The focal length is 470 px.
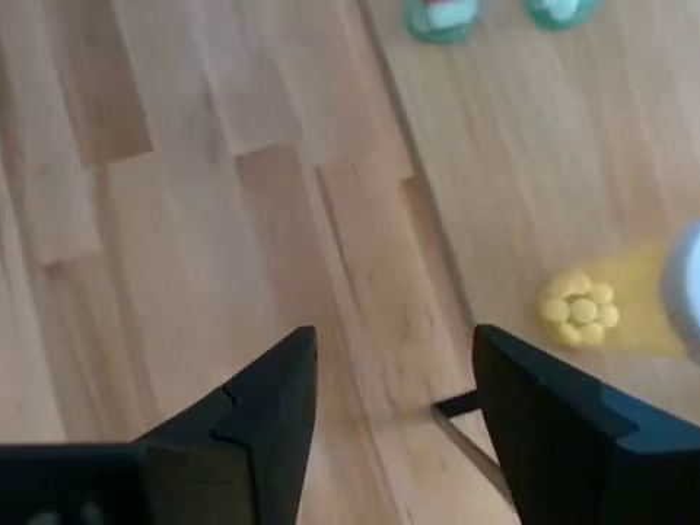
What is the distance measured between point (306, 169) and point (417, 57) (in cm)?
15.5

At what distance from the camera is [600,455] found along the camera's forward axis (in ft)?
0.20

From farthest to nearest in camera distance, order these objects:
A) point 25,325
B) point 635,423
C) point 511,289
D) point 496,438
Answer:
point 25,325, point 511,289, point 496,438, point 635,423

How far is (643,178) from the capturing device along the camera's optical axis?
0.14 meters

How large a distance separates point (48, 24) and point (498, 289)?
0.33m

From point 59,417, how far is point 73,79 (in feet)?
0.67

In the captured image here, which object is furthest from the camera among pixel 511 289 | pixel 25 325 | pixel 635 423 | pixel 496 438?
pixel 25 325

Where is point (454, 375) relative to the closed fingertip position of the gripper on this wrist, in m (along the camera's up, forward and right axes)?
(-0.047, 0.165, 0.048)

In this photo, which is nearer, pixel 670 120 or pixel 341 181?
pixel 670 120

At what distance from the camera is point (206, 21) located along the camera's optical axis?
0.992 feet

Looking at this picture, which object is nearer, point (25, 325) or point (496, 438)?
point (496, 438)

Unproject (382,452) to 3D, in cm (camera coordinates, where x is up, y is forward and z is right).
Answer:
(-10.7, 26.6, 1.9)

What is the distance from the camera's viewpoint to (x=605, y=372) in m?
0.13

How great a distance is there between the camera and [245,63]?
0.981ft

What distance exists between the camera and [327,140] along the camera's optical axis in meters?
0.29

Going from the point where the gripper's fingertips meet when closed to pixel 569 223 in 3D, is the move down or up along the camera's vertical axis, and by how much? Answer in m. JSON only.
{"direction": "up", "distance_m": 0.030}

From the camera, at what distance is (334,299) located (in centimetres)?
27.8

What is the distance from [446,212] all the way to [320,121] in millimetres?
181

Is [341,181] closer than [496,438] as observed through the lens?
No

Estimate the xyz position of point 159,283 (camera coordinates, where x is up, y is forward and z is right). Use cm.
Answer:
(-1.2, 27.7, -11.1)

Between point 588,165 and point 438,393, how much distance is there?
6.71 inches

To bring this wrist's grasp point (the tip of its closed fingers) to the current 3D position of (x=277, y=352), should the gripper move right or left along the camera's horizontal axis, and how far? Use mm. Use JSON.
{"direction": "left", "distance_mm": 26}

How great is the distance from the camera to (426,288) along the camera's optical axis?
0.921 ft

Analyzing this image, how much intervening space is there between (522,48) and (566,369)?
10.6cm

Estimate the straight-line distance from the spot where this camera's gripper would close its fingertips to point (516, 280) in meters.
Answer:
0.04

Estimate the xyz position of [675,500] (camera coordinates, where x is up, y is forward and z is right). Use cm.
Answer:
(-2.5, 4.7, 3.4)

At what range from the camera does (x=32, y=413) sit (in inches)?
10.43
